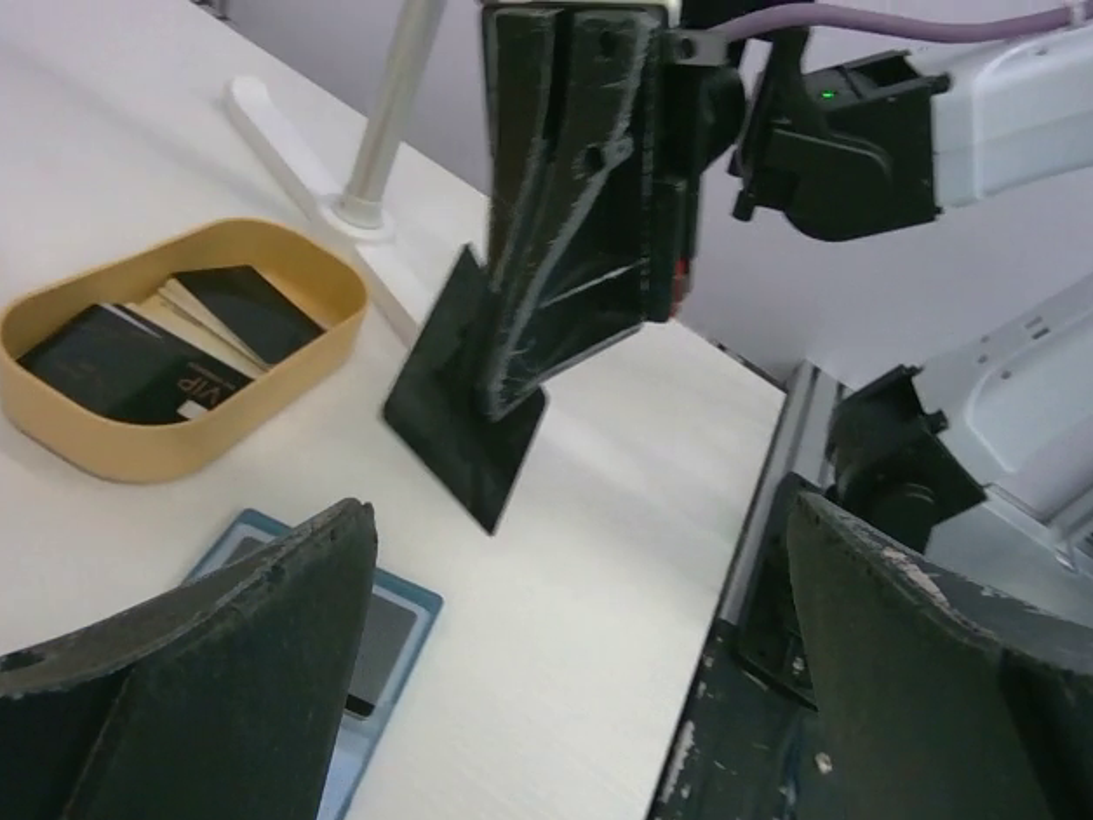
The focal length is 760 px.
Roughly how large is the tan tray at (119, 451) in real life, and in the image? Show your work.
Actual size ≈ 18.9 cm
Edges: (13, 420), (364, 285)
Apparent size = sqrt((364 - 13)^2 + (420 - 285)^2) = 376 px
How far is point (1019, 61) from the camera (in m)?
0.292
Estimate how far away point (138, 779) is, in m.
0.069
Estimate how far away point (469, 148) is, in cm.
75.4
